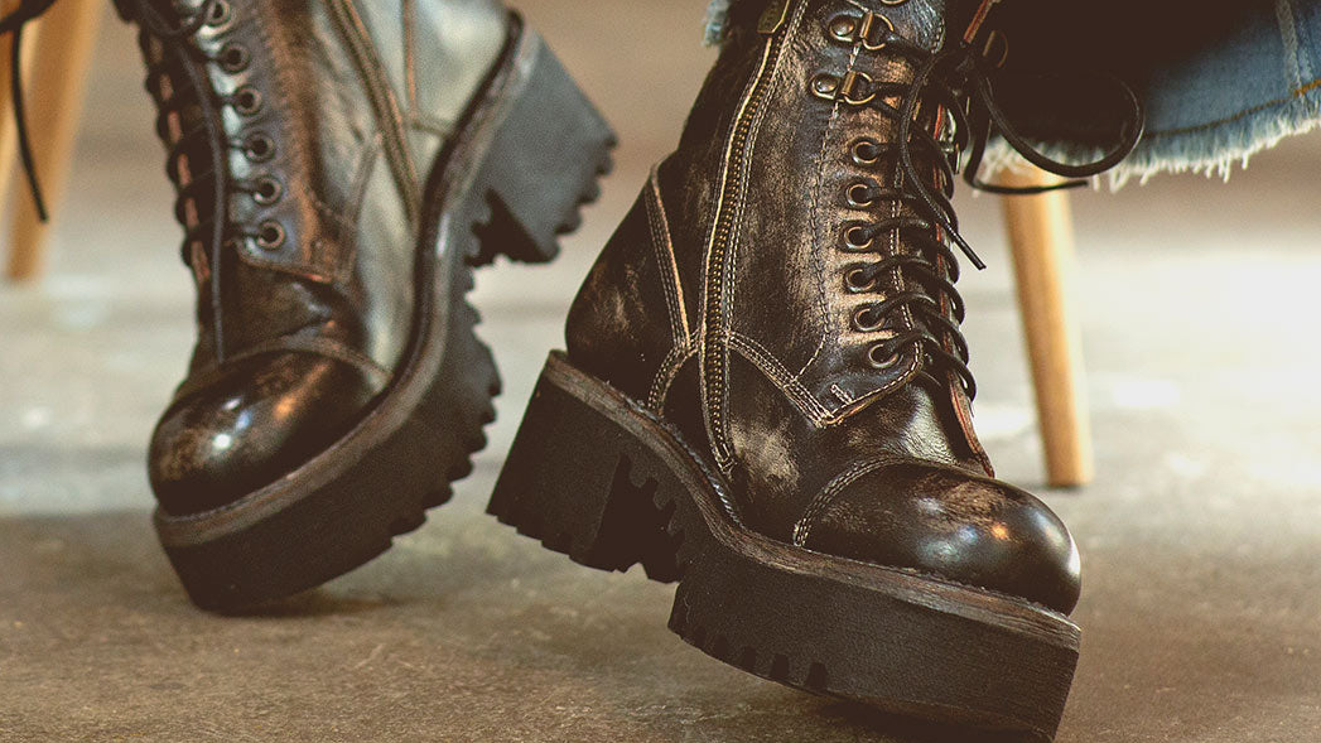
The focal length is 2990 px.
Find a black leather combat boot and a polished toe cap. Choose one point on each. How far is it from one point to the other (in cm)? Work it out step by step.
Black leather combat boot: at (813, 370), depth ≈ 103.1 cm
Polished toe cap: at (951, 532), depth ≈ 97.9 cm
Offset across the image ≈ 6.2 cm
Depth offset = 103.1 − 97.9 = 5.2 cm
Distance = √(offset across the image² + depth offset²) = √(6.2² + 5.2²) = 8.1 cm
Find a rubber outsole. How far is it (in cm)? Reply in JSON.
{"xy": [769, 583], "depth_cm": 99.7}
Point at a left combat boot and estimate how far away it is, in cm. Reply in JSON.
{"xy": [327, 211], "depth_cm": 114.9}
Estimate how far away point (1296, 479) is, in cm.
124.3
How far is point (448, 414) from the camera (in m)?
1.124
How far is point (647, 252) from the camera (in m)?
1.092
